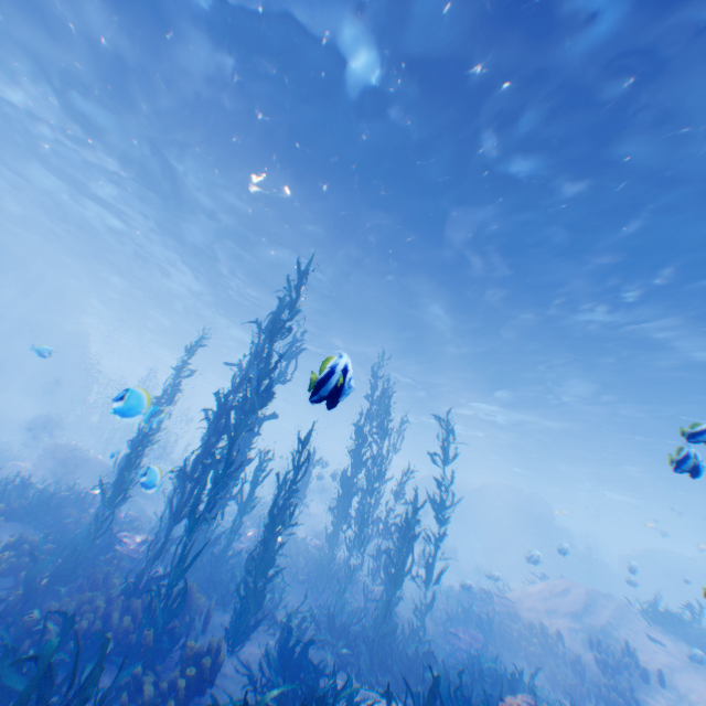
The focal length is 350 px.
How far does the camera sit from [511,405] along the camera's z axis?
24281 mm

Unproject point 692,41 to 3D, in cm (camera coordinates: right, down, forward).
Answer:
(606, -557, 630)

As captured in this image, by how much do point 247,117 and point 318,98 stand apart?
2498 mm

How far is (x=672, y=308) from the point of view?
39.4ft

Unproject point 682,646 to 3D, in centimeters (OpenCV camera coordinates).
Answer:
(1127, 1007, 1209)

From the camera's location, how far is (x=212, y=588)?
9.20m

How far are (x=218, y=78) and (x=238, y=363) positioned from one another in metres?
8.09

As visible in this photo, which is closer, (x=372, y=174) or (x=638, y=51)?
(x=638, y=51)

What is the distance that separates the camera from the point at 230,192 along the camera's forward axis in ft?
44.7

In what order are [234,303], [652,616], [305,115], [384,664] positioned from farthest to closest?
[234,303], [652,616], [305,115], [384,664]

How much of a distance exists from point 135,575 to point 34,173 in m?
18.6

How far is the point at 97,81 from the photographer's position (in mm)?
10914

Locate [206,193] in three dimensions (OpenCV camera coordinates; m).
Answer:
(-5.84, -6.37, 14.11)

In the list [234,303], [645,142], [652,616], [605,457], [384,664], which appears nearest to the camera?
[645,142]

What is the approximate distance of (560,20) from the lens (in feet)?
21.6

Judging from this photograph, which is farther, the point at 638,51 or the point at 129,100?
the point at 129,100

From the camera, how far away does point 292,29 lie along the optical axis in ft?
26.4

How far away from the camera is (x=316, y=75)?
8.79 m

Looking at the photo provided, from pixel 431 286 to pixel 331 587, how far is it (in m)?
11.8

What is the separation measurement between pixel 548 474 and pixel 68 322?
49675 mm

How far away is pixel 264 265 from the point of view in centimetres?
1769

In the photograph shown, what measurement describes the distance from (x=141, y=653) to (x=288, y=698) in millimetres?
2539

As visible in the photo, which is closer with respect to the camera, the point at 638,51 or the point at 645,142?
the point at 638,51
